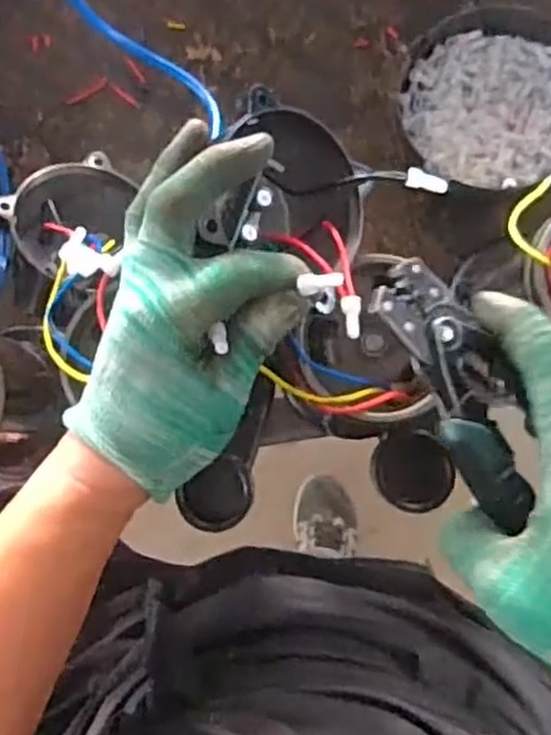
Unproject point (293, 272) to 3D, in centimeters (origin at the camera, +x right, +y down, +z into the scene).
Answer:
(0.8, -4.3, 32.9)

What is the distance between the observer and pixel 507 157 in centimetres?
56.2

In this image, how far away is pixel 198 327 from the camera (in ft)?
1.061

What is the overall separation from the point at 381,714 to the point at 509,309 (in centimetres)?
19.4

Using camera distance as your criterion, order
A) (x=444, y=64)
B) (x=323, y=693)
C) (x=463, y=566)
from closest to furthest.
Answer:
(x=463, y=566), (x=323, y=693), (x=444, y=64)

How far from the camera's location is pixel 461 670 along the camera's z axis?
16.55 inches

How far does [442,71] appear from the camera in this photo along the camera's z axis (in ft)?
1.854

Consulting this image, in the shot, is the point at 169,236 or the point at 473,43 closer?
the point at 169,236

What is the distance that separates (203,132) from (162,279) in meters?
0.083

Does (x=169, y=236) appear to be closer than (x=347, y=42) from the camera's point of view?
Yes

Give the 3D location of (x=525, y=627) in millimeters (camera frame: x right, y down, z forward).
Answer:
(95, 98, 301)

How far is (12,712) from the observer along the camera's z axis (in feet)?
1.081

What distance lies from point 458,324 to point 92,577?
0.203 metres

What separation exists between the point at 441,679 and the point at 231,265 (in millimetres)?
247

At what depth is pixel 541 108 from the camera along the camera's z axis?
0.566 metres

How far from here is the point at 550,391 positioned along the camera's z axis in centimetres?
30.6

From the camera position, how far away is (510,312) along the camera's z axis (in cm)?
32.6

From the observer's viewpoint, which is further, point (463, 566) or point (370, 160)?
point (370, 160)

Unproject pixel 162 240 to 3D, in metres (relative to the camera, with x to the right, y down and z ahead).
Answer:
(-0.051, -0.057, 0.325)

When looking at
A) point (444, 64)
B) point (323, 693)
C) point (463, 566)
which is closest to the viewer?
point (463, 566)

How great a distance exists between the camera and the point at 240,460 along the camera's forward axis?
544 mm

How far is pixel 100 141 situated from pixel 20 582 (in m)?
0.385

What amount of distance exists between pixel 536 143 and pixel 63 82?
1.265 ft
